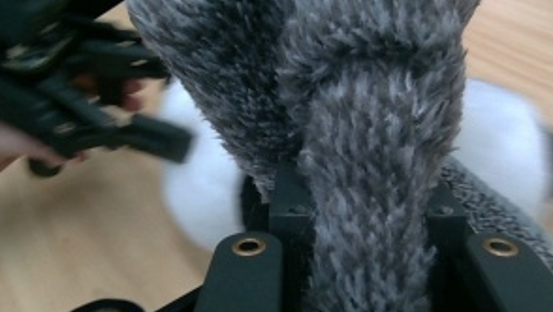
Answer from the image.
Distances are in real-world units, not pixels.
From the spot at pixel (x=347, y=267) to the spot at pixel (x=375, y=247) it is 6mm.
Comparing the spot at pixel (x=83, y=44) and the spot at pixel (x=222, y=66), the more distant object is the spot at pixel (x=83, y=44).
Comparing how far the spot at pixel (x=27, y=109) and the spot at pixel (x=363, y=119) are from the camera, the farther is the spot at pixel (x=27, y=109).
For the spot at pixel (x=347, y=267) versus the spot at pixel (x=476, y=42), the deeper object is the spot at pixel (x=476, y=42).
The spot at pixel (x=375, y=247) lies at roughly 71mm from the camera.
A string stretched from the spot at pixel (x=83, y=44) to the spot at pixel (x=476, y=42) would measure 299mm.
